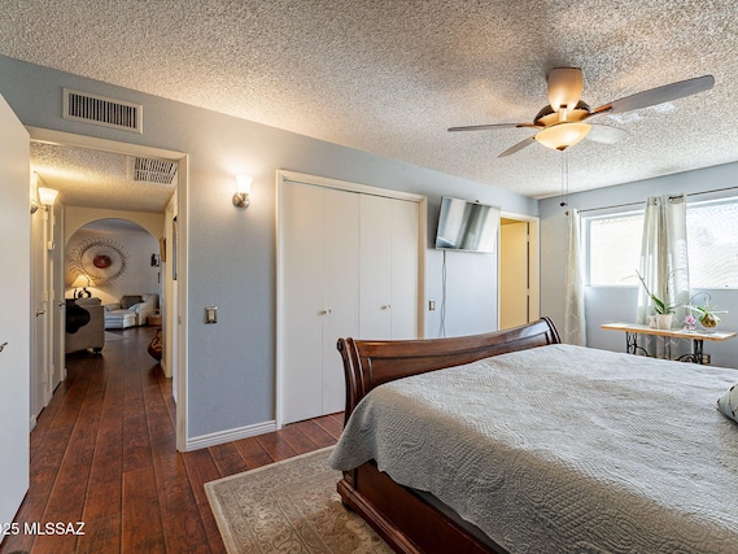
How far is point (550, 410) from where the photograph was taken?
1.35 m

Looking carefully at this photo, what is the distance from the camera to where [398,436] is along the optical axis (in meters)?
1.42

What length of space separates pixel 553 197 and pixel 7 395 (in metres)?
5.53

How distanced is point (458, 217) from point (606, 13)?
96.4 inches

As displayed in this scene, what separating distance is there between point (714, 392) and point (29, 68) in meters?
3.94

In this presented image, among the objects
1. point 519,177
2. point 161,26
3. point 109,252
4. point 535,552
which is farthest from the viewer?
point 109,252

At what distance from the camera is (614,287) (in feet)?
14.0

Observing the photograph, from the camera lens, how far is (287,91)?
2.31 metres

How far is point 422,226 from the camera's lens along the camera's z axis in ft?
12.3

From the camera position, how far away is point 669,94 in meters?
1.57

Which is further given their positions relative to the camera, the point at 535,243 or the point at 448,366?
the point at 535,243

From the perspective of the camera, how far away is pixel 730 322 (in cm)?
337

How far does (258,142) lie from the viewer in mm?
2821

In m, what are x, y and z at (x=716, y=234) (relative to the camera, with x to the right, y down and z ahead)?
(3.64, -0.45, 3.50)

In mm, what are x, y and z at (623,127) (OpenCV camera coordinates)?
(2003, -1171, 2663)

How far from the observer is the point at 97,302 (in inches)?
234

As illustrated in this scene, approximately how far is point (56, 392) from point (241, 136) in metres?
3.43

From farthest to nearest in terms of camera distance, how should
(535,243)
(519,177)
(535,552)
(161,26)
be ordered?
1. (535,243)
2. (519,177)
3. (161,26)
4. (535,552)

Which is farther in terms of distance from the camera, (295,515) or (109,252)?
(109,252)

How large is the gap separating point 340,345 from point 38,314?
3.21 meters

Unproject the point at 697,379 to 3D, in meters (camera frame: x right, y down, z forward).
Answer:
(1.70, 0.53, 1.74)

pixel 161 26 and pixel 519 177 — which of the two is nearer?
pixel 161 26

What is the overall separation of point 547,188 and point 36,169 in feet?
18.5
